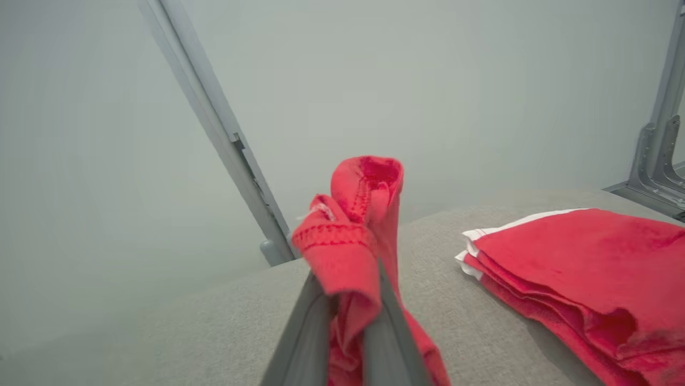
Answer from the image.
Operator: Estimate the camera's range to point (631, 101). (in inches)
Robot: 22.7 inches
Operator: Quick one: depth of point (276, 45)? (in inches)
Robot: 19.1 inches
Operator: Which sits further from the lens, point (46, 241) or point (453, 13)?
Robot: point (46, 241)
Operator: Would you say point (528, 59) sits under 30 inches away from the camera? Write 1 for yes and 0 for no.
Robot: 1
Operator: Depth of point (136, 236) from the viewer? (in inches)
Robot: 23.5 inches
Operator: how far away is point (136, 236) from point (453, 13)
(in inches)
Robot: 31.6 inches
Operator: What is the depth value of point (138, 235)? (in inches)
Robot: 23.5 inches
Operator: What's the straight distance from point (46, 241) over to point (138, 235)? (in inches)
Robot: 8.5 inches
